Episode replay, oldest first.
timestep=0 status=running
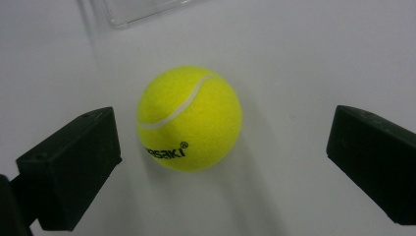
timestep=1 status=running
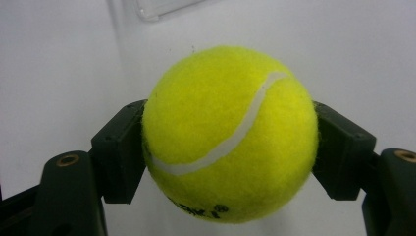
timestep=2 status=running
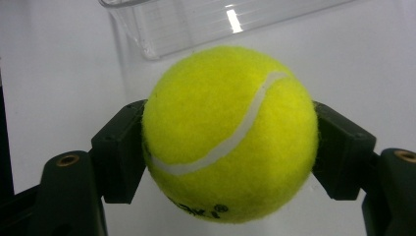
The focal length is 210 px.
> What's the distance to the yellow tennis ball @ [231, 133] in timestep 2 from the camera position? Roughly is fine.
65 mm
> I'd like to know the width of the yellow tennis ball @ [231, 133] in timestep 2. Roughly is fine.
64 mm
